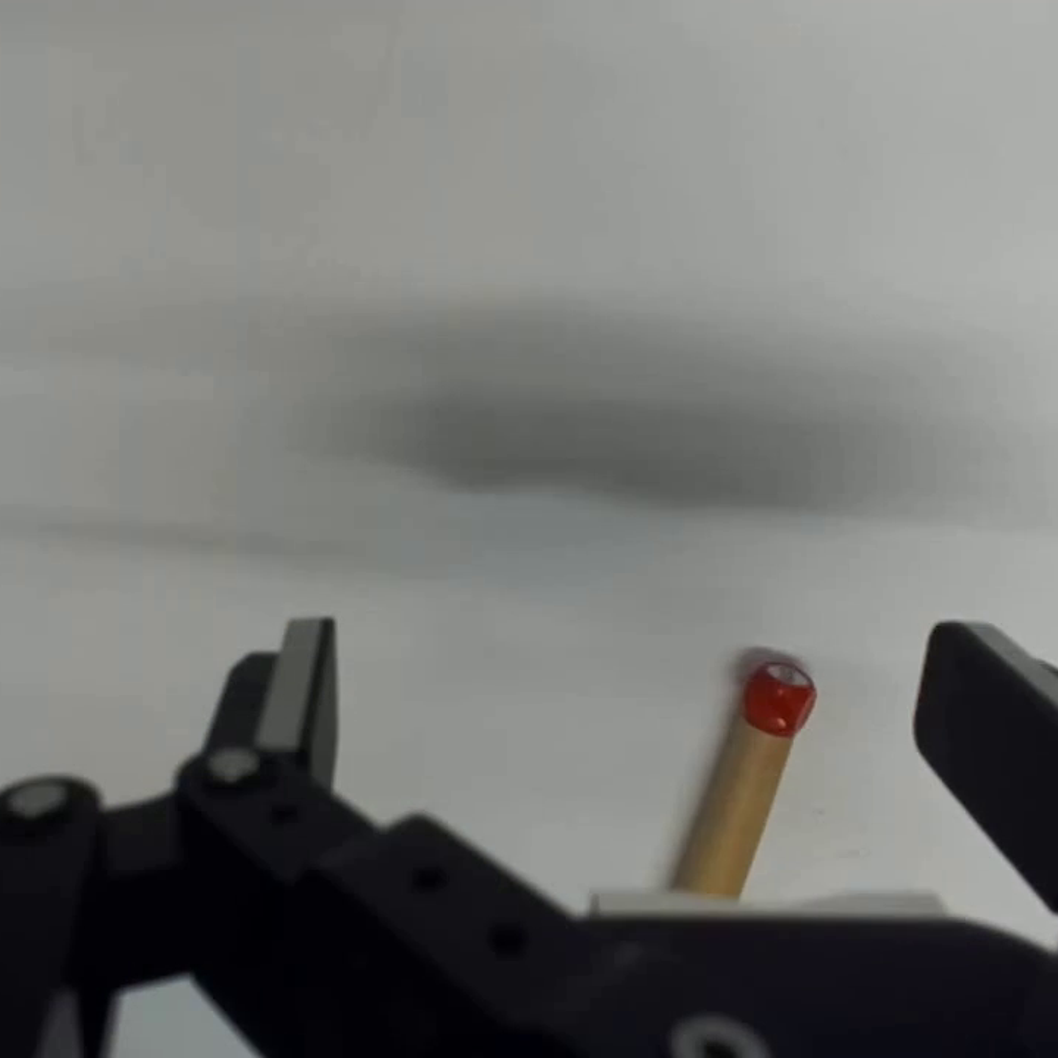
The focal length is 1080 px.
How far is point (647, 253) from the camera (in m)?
0.209
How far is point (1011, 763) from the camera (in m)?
0.138
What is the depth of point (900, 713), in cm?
22.8
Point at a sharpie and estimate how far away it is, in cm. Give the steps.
Location: (732, 807)
Edges: (710, 767), (777, 791)
Span in the image = √((777 − 710)² + (791 − 767)²) = 71 px
Actual span ≈ 1.5 cm
Depth = focal length × actual span ÷ span in the image = 1080 × 1.5 ÷ 71 = 22.8 cm
